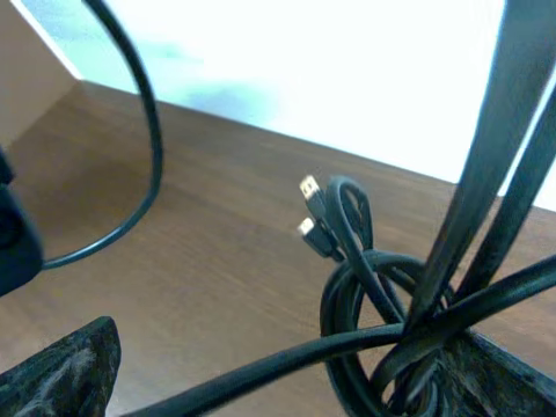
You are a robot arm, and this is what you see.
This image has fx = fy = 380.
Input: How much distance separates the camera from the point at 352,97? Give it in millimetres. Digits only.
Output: 448
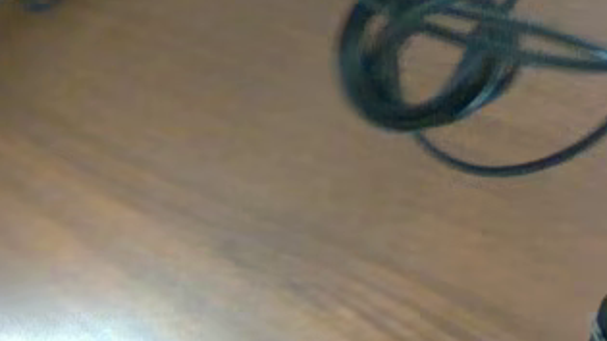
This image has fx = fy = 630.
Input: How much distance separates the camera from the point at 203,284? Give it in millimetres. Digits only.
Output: 503
